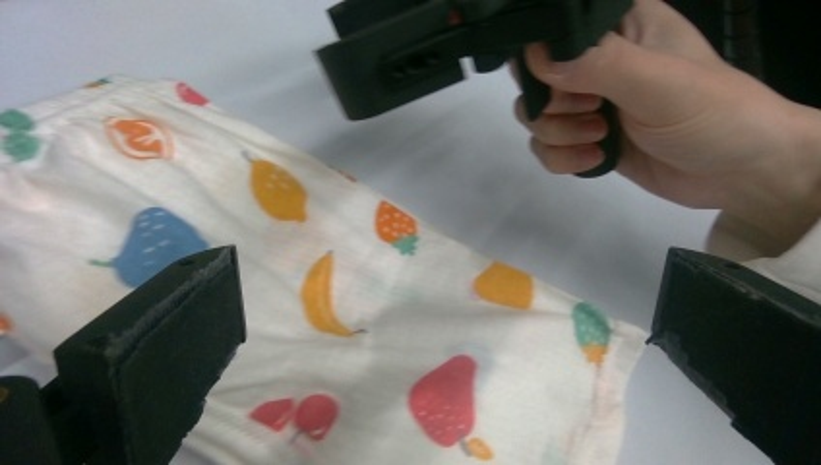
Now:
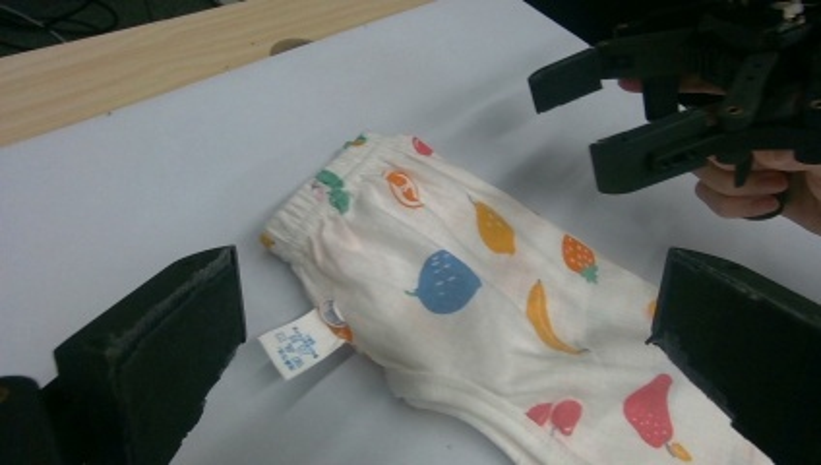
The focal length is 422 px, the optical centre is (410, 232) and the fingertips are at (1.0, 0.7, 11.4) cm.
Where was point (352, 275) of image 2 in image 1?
[3, 240]
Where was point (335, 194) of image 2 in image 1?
[16, 139]
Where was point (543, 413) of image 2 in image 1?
[283, 413]
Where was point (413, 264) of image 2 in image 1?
[118, 227]
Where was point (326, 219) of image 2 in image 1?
out of view
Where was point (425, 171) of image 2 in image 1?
[182, 120]
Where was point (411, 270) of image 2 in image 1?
[114, 235]
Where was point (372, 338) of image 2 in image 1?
[26, 323]
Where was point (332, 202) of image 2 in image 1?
[6, 148]
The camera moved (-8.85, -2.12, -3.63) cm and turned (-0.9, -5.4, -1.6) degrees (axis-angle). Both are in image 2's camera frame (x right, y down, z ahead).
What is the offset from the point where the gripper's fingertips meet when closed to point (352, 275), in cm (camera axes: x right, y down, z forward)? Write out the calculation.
Same point in image 1: (3, 240)
Lens distortion: small
Without the rotation = (3, 240) rotated by (0.9, 5.4, 1.6) degrees = (74, 223)
Parallax in x = 74 - 352 = -278 px
Pixels from centre = 74 - 410 = -336 px
Depth = (focal length * move right - pixels from centre * move ahead) / parallax = (422 * (-8.85) - (-336) * (-3.63)) / (-278) = (-3734.7 - 1219.68) / (-278) = -4954.38 / (-278) = 17.8 cm
Right of the camera = (x - centre x) * depth / focal length = (352 - 410) * 17.8 / 422 = -2.4 cm
Down from the camera = (y - centre y) * depth / focal length = (275 - 232) * 17.8 / 422 = 1.8 cm
From the fingertips = (right, down, depth) - fingertips = (-2.4, 1.8, 17.8) - (1.0, 0.7, 11.4) = (-3.4, 1.1, 6.4) cm
If I closed now, would that point be between the fingertips? no
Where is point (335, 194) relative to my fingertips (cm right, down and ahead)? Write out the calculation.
Same point in image 1: (16, 139)
Lens distortion: small
Without the rotation = (16, 139) rotated by (0.9, 5.4, 1.6) degrees = (86, 130)
Parallax in x = 86 - 335 = -249 px
Pixels from centre = 86 - 410 = -324 px
Depth = (focal length * move right - pixels from centre * move ahead) / parallax = (422 * (-8.85) - (-324) * (-3.63)) / (-249) = (-3734.7 - 1176.12) / (-249) = -4910.82 / (-249) = 19.7 cm
Right of the camera = (x - centre x) * depth / focal length = (335 - 410) * 19.7 / 422 = -3.5 cm
Down from the camera = (y - centre y) * depth / focal length = (194 - 232) * 19.7 / 422 = -1.8 cm
From the fingertips = (right, down, depth) - fingertips = (-3.5, -1.8, 19.7) - (1.0, 0.7, 11.4) = (-4.5, -2.5, 8.3) cm
If I closed now, would that point be between the fingertips? no
